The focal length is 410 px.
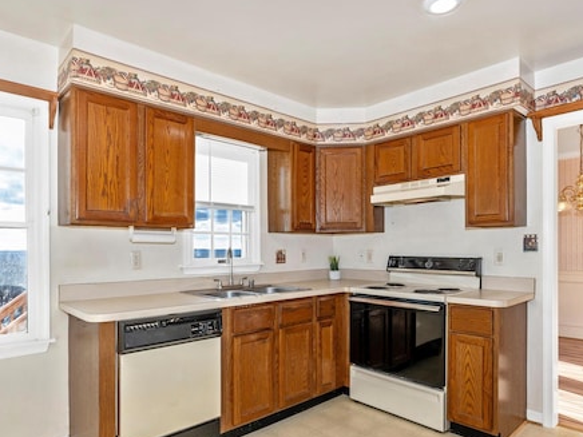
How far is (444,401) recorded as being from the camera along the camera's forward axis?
287 cm

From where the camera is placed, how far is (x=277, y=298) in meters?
2.97

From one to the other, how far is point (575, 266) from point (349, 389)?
4.31 m

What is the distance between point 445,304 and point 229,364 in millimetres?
1572

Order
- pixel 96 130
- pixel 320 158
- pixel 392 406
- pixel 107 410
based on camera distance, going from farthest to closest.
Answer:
pixel 320 158 → pixel 392 406 → pixel 96 130 → pixel 107 410

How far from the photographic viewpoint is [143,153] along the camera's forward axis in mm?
2712

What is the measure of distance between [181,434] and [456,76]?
3.26m

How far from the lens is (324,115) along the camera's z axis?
404cm

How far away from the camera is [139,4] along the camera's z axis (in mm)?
2311

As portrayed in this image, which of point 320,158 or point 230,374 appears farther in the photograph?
point 320,158

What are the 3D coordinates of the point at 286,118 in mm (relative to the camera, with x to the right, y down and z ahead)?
(-48, -873, 3734)

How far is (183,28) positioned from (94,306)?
1757 millimetres

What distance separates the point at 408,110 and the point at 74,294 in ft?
9.87

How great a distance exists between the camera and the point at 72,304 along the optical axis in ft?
8.34

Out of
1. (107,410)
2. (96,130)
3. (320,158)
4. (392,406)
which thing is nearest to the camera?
(107,410)

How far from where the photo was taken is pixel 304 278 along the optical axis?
13.5 feet

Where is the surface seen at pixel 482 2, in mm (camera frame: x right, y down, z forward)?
(1020, -1153, 2358)

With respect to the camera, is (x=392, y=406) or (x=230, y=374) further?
(x=392, y=406)

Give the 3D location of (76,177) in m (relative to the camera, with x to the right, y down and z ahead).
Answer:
(-1.27, -0.24, 2.42)

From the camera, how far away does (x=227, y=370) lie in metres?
2.66

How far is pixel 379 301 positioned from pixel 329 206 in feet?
3.46

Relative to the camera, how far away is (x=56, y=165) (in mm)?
2657

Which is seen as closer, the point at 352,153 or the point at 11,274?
the point at 11,274
